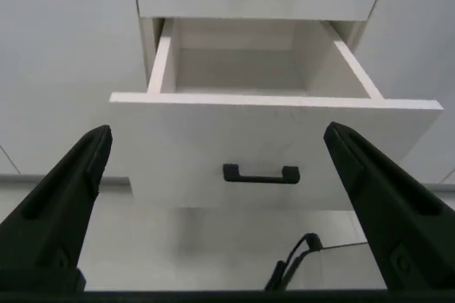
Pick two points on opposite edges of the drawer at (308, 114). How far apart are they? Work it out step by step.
Actual size ≈ 34.2 cm
Opposite edges: (109, 111), (436, 117)
Size in pixels = √((436 - 109)² + (117 - 111)²) = 327 px
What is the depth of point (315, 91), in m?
0.55
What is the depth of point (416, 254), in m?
0.08
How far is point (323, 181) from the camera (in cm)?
38.8
